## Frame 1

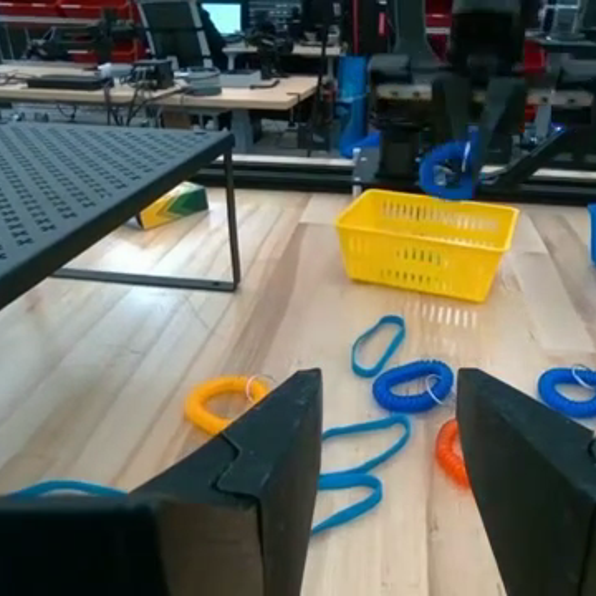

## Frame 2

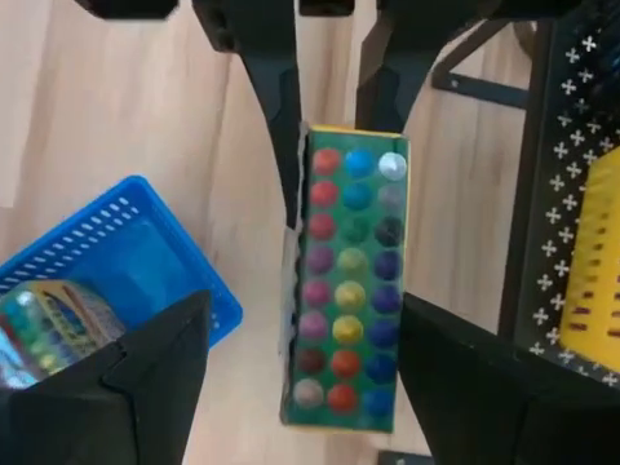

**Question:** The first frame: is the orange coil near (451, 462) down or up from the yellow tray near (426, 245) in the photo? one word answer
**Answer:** down

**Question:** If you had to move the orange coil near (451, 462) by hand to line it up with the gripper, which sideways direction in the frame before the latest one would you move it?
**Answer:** left

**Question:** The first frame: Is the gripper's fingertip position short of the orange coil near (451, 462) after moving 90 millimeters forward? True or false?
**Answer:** True.

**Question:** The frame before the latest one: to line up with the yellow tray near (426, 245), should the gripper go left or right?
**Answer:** right

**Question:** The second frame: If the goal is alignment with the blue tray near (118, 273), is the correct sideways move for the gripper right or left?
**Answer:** left

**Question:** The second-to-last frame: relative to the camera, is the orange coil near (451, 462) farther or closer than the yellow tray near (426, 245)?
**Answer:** closer

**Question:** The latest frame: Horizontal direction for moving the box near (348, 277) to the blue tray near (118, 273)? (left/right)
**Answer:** left

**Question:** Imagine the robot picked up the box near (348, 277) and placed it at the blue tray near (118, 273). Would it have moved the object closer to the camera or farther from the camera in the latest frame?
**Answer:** farther

